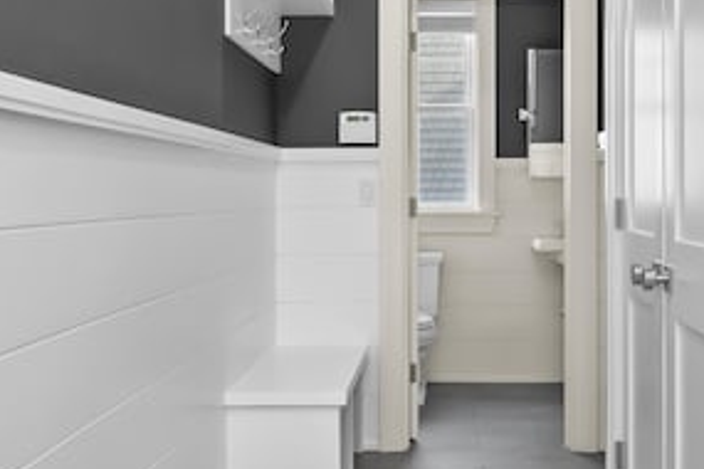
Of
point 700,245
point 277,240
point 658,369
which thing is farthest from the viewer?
point 277,240

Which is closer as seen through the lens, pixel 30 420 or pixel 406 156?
pixel 30 420

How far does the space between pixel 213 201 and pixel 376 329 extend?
1.43m

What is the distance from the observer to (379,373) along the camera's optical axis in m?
4.41

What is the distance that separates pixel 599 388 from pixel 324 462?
4.87 ft

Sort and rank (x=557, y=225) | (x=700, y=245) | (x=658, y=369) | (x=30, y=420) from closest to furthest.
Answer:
(x=30, y=420), (x=700, y=245), (x=658, y=369), (x=557, y=225)

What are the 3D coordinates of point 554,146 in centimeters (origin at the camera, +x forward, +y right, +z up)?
(578, 114, 49)

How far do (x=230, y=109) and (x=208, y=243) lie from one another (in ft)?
2.18

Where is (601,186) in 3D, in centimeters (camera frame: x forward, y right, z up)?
(430, 104, 20)

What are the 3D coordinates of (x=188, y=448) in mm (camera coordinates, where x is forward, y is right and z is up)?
(2902, -439, -578)

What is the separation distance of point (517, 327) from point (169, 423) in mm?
3474

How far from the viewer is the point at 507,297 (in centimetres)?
585

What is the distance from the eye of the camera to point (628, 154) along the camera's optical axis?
2966mm

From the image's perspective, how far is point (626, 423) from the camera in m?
3.07

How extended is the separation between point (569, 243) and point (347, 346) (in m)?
1.02

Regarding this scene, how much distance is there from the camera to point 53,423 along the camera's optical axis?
1862 millimetres

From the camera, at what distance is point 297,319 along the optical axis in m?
4.41

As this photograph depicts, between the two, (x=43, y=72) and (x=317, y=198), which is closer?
(x=43, y=72)

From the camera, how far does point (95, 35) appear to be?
2.18 meters

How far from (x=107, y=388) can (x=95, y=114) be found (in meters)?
0.57

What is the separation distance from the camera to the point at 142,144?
7.81ft

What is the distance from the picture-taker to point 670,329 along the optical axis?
247 cm

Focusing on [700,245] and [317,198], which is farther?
[317,198]
